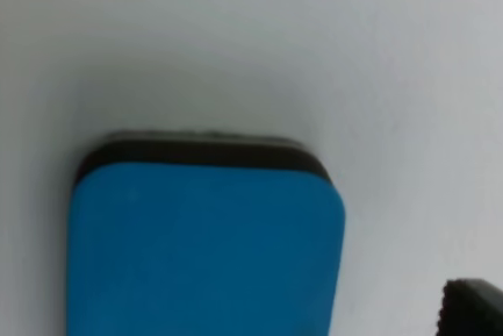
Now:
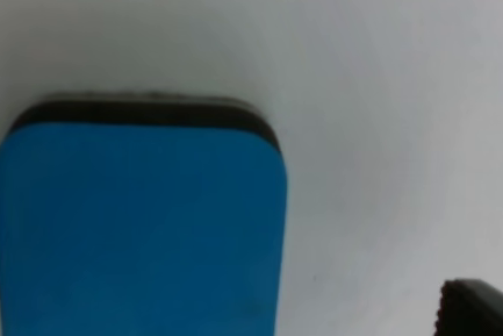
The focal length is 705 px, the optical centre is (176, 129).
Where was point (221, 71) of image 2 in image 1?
[278, 114]
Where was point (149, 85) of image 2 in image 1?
[209, 126]
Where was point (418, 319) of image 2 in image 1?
out of view
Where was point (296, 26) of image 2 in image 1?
[351, 73]
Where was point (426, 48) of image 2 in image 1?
[467, 95]
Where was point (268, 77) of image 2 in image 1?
[322, 120]
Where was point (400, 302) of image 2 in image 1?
[429, 328]
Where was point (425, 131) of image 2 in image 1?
[462, 171]
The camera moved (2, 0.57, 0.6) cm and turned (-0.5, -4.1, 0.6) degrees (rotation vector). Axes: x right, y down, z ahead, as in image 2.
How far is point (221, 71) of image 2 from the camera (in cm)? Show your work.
Same point in image 1: (278, 114)
Lens distortion: small
Corrected for the turn = (278, 114) rotated by (0.5, 4.1, -0.6) degrees = (330, 106)
Disparity in x = 330 - 221 = 109 px
Pixels from centre = 330 - 176 = 154 px
Depth = (focal length * move right - pixels from centre * move ahead) / disparity = (705 * 2 - 154 * 0.6) / 109 = (1410 - 92.4) / 109 = 1317.6 / 109 = 12.1 cm
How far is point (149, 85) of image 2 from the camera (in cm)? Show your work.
Same point in image 1: (209, 126)
Lens distortion: small
Corrected for the turn = (209, 126) rotated by (0.5, 4.1, -0.6) degrees = (260, 119)
Disparity in x = 260 - 149 = 111 px
Pixels from centre = 260 - 176 = 84 px
Depth = (focal length * move right - pixels from centre * move ahead) / disparity = (705 * 2 - 84 * 0.6) / 111 = (1410 - 50.4) / 111 = 1359.6 / 111 = 12.2 cm
